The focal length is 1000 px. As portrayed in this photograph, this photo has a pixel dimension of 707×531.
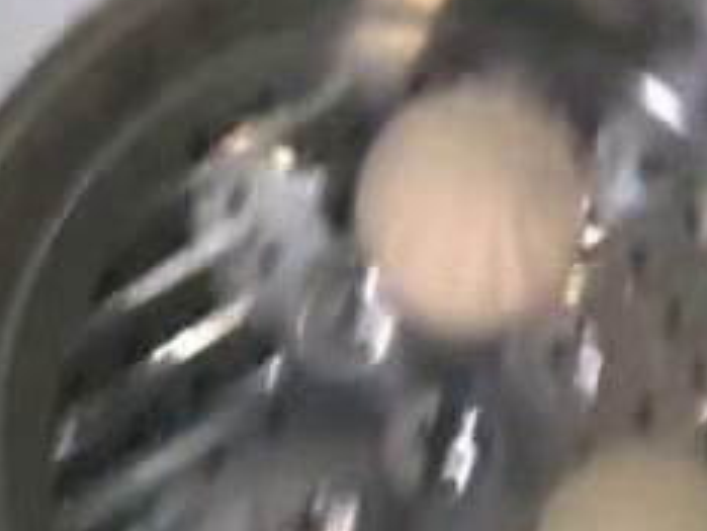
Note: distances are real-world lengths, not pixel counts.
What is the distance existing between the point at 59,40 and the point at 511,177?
129mm

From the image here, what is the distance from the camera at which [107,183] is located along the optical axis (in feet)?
1.11

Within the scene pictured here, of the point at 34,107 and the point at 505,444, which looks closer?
the point at 34,107

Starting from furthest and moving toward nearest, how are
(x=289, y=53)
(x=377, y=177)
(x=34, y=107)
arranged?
(x=289, y=53) > (x=377, y=177) > (x=34, y=107)

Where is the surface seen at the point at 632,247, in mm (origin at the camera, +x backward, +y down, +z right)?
(-345, -6, 98)

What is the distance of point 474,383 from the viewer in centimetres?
33.1

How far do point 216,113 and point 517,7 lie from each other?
10.5 centimetres

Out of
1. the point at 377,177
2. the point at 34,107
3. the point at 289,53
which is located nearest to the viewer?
the point at 34,107

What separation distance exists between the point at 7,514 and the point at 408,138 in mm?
169

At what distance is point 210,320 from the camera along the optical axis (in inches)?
13.23

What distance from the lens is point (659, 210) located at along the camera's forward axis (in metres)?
0.35

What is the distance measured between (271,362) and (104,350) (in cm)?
5.4

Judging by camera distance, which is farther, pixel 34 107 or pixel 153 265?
pixel 153 265

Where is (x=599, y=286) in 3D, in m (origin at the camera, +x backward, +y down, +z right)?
(-0.340, 0.007, 0.085)

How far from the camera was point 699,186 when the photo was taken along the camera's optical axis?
34.8 centimetres

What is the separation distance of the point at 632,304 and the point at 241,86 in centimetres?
15.2

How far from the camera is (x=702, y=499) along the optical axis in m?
0.29

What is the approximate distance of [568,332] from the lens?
33.5 centimetres

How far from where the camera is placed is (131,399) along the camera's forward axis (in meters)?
0.33

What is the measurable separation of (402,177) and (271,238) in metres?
0.06

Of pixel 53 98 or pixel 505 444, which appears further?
pixel 505 444

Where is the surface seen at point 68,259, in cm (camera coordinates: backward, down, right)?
(-33.4, -0.1, -9.1)

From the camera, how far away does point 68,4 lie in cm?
50.8
